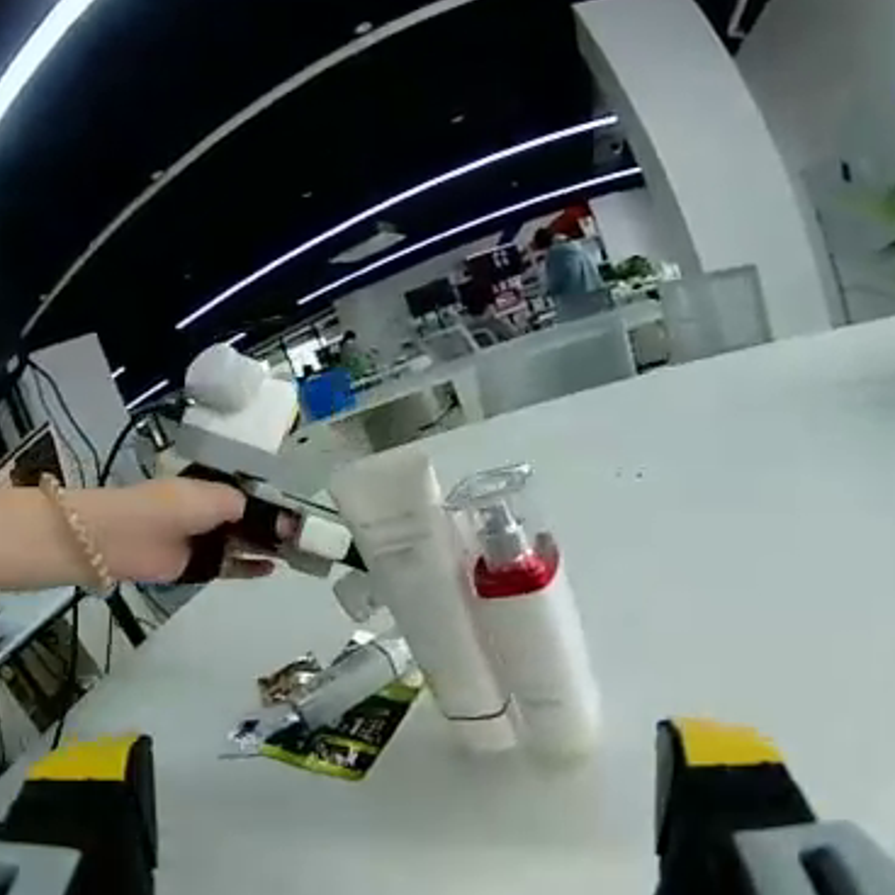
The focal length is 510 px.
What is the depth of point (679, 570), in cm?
36.4
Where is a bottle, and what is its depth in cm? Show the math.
Location: (524, 604)
Edges: (479, 629), (575, 601)
Size in the image = √((575 - 479)² + (629 - 601)²) = 100 px
Physical size ≈ 4.7 cm
Distance = focal length · physical size / size in the image = 510 · 4.7 / 100 = 24.0 cm
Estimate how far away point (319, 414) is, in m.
3.049
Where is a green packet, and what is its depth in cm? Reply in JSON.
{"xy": [341, 750], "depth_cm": 33.3}
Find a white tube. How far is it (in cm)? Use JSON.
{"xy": [385, 494], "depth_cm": 24.4}
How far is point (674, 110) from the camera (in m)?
1.660
